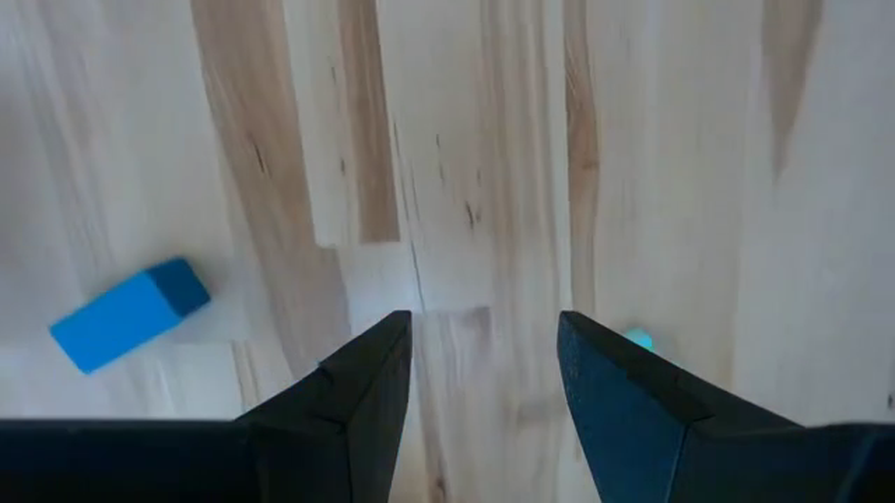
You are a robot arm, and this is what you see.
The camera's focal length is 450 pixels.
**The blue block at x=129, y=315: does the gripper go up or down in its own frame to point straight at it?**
down

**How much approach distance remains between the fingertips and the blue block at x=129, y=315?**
90 millimeters

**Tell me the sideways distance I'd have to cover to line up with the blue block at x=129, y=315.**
161 millimeters left

